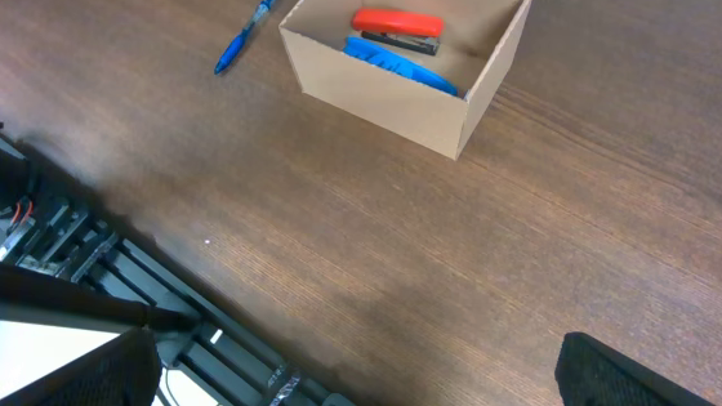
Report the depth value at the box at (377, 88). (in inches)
The camera is 15.3 inches from the box at (377, 88).
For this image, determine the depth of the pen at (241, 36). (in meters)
Estimated at 0.510 meters.
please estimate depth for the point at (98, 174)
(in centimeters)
Depth: 47.0 centimeters.
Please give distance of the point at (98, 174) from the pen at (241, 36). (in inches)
About 9.2 inches apart.
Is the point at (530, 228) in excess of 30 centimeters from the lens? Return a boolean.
True
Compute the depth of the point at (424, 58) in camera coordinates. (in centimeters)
Roughly 47.9 centimeters from the viewpoint.
